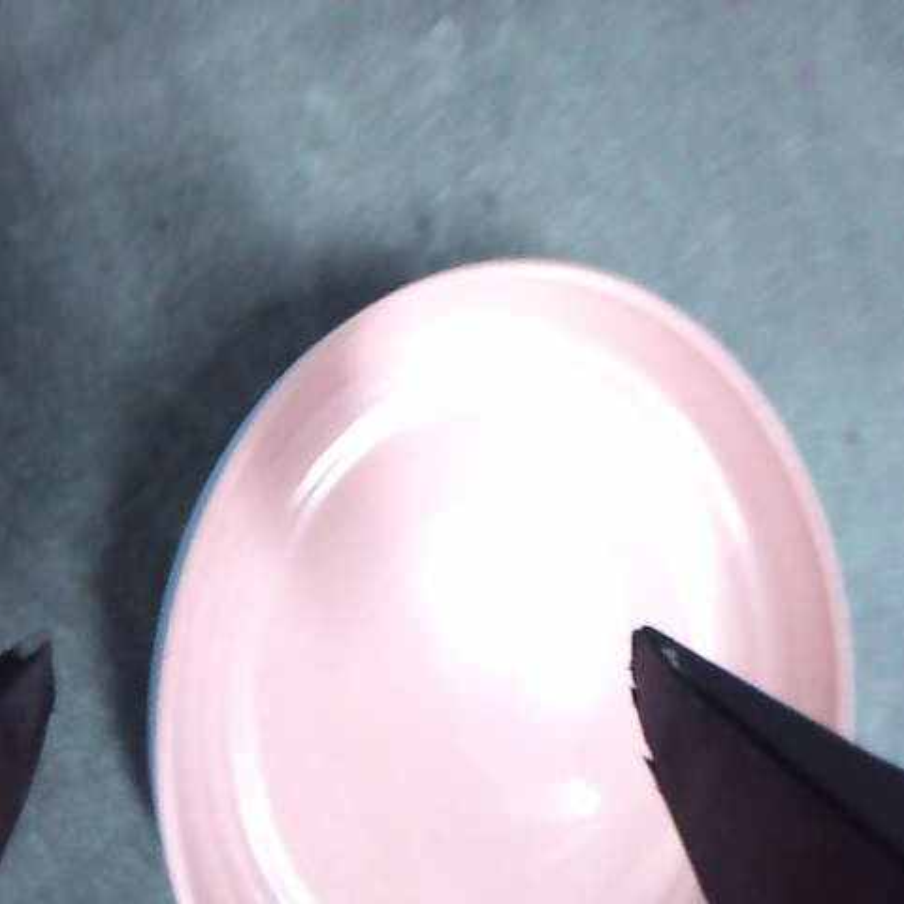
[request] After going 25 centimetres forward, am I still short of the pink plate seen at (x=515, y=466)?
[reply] no
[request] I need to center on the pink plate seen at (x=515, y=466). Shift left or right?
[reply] Right, judging by the image.
